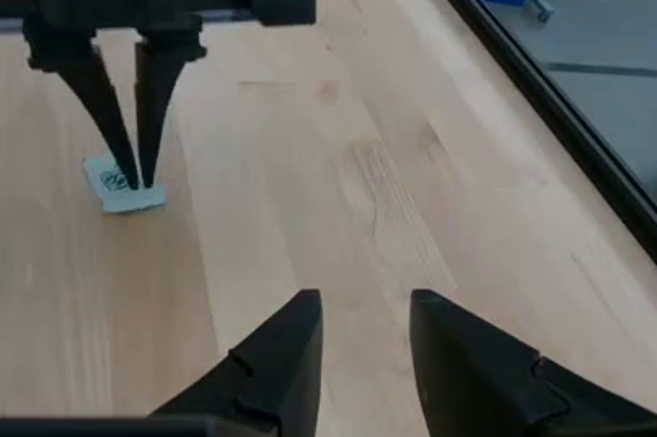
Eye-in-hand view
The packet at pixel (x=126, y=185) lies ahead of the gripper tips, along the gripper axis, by 183 mm.
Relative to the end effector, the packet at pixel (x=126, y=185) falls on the left.
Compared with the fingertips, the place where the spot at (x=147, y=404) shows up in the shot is lower.
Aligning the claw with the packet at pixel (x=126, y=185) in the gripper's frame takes 114 mm left and 27 mm down.
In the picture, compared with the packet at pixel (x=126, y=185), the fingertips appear lower.
